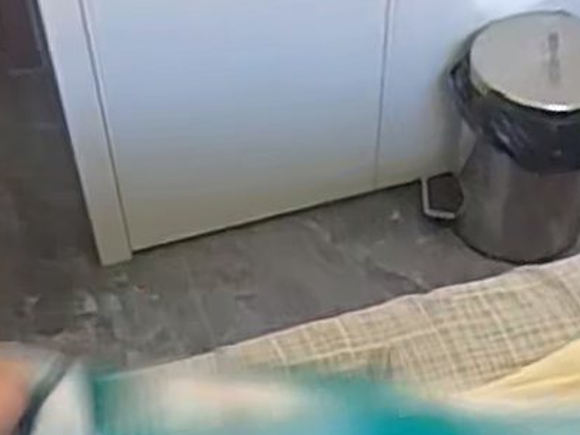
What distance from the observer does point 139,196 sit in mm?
1664

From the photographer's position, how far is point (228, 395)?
0.564m

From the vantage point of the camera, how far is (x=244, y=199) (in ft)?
5.312

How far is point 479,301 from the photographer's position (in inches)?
35.86

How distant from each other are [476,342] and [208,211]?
2.666 feet

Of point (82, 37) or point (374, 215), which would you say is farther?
point (374, 215)

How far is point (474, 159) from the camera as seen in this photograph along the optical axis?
141.7cm

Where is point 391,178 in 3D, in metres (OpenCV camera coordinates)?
(0.163, -0.063, 1.610)

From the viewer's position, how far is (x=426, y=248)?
5.205 feet

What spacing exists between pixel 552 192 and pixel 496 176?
6.15 inches

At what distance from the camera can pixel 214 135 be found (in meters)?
1.608

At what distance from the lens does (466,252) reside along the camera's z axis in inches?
60.95

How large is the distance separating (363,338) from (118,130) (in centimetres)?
86.4

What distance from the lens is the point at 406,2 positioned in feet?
4.728

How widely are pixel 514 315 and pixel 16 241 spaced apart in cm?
99.8

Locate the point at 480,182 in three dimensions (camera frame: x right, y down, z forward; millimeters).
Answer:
(277, -50, 1461)

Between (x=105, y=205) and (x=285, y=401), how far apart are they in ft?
3.426

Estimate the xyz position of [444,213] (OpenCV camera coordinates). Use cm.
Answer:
(24.2, -0.5, 156.7)

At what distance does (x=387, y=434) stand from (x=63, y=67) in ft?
3.707
